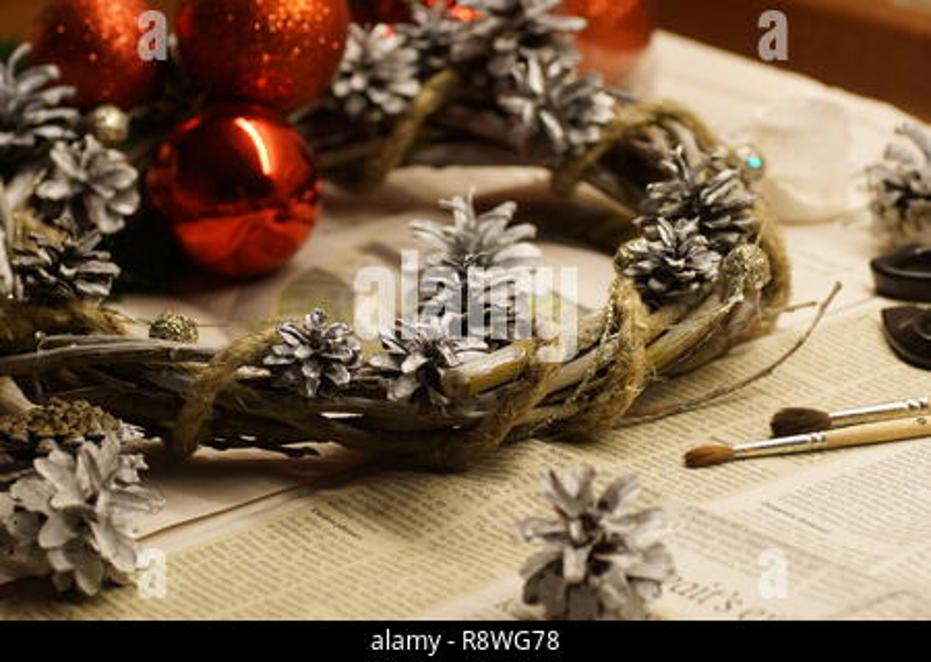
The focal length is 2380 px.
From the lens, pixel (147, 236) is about eighty-seven centimetres away.
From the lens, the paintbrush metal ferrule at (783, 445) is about seventy-four centimetres away.
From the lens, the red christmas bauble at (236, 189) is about eighty-three centimetres away.
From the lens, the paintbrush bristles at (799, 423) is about seventy-five centimetres away.
